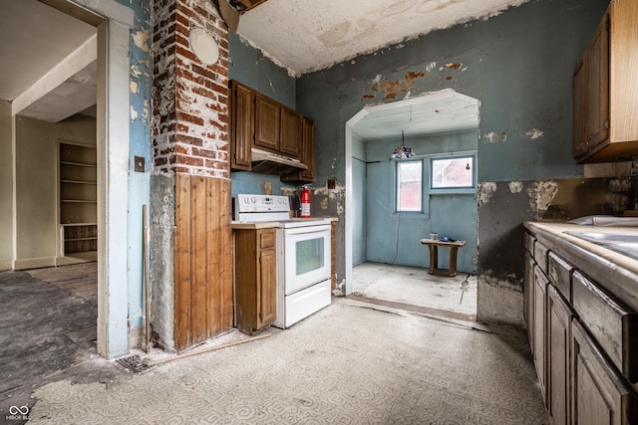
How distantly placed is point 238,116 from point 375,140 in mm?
4044

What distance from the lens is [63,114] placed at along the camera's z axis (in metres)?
4.95

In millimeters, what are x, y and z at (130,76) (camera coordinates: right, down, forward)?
(-1393, -1007, 2090)

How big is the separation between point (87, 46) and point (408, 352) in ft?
15.1

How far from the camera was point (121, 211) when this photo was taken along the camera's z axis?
6.66ft

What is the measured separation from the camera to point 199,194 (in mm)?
2244

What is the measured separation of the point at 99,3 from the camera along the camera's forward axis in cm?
191

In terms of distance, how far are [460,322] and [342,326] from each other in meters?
1.12

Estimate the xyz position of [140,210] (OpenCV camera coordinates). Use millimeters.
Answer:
(-1363, -15, 2158)

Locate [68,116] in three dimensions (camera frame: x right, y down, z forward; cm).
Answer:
(-457, -174, 516)

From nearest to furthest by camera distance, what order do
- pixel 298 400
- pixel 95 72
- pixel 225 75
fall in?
pixel 298 400 < pixel 225 75 < pixel 95 72

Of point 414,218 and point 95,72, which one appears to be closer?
point 95,72

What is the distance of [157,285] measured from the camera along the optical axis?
216 cm

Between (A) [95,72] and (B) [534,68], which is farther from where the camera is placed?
(A) [95,72]

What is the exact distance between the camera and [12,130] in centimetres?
490

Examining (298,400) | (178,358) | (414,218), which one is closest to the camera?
(298,400)

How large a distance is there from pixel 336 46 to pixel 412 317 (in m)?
3.09

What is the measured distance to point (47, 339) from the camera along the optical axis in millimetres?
2248

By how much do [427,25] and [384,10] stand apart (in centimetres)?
55

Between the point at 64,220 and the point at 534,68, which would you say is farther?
the point at 64,220

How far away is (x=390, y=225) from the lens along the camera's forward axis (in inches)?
235

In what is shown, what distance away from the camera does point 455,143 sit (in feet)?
17.6

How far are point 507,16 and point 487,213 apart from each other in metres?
1.83
